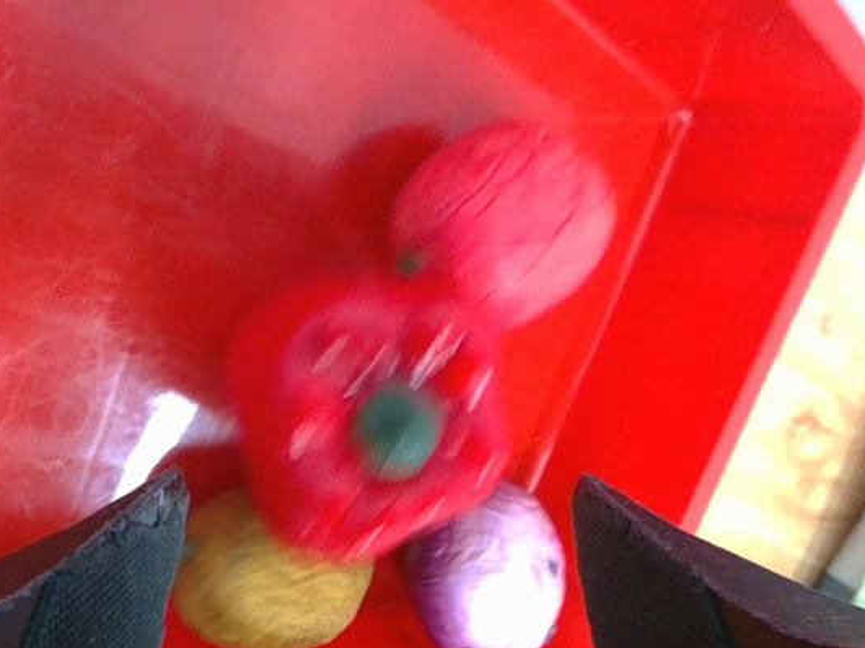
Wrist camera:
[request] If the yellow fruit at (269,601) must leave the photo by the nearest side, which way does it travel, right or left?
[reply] left
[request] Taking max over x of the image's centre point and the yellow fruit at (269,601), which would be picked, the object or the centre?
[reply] the centre
